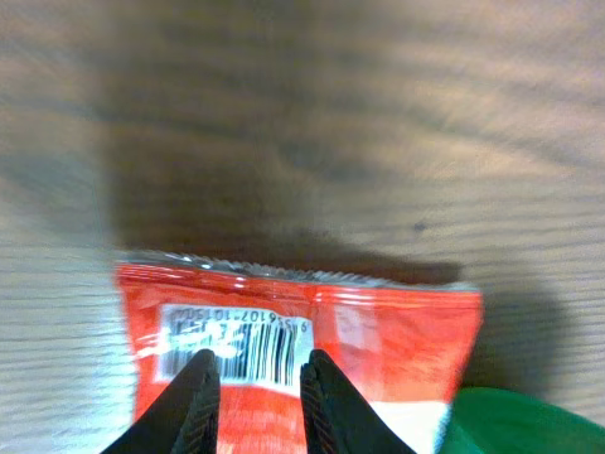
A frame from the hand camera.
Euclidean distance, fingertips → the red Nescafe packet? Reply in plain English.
roughly 2.1 cm
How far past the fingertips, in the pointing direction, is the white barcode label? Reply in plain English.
Close to 1.7 cm.
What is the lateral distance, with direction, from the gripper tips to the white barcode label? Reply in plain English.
Probably 0.2 cm right.
